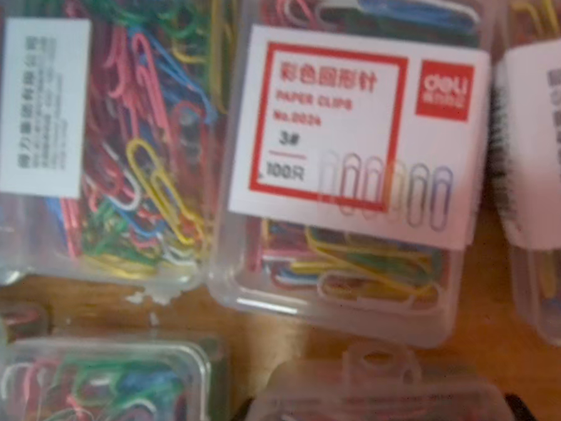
**Question:** Estimate depth: the surface at <410, 77>. I need it in inches.
**Answer:** 3.0 inches

**Question:** Compute the norm of the vector from the surface at <410, 77> to the surface at <373, 97>. I need it in inches.
**Answer:** 0.3 inches

**Question:** Depth estimate for the surface at <15, 39>, please. I need it in inches.
**Answer:** 4.2 inches

**Question:** Depth of the surface at <373, 97> from the viewer in inches?
**Answer:** 3.1 inches

**Question:** Could you figure out which of the surface at <365, 168> and the surface at <91, 206> is farther away?
**Answer:** the surface at <91, 206>

**Question:** I want to know how far the surface at <360, 188> is from the camera. I need it in inches.
**Answer:** 3.2 inches

**Question:** what depth is the surface at <432, 136> at
I need it in inches.
**Answer:** 2.9 inches

**Question:** Say how far the surface at <91, 206> is from the surface at <15, 39>. I need it in inches.
**Answer:** 1.5 inches

